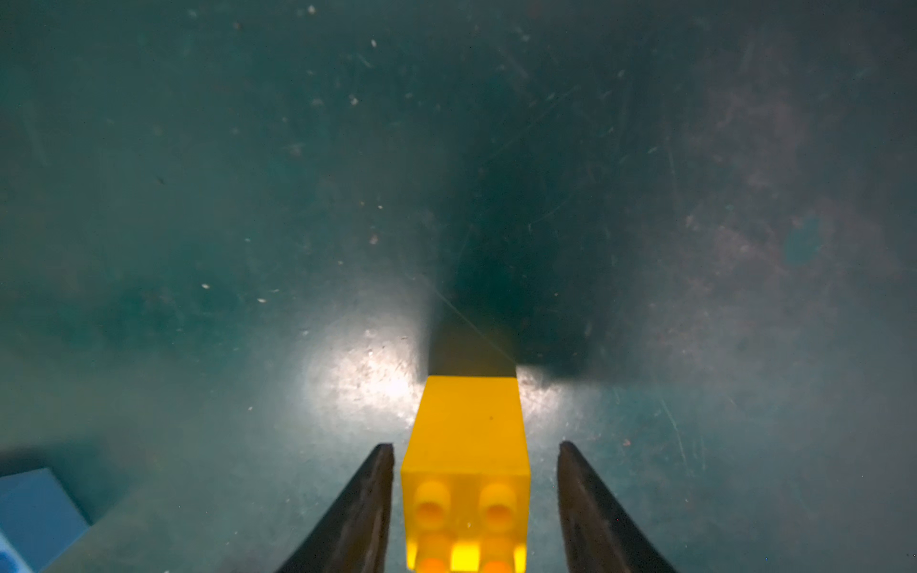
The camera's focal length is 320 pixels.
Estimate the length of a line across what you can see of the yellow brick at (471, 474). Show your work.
Actual span ~ 3.1 cm
Endpoints: (400, 474), (530, 474)
Span in pixels = 530 - 400 = 130 px
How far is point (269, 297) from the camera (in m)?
0.111
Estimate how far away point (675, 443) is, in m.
0.118
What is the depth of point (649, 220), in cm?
9.9
